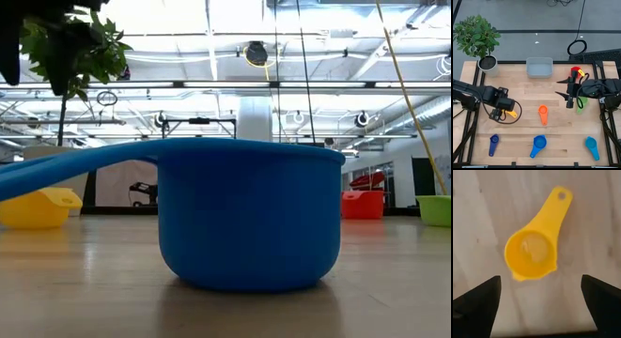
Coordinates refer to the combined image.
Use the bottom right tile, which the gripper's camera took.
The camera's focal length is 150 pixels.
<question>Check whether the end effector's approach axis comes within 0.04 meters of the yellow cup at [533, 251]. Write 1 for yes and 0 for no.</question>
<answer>1</answer>
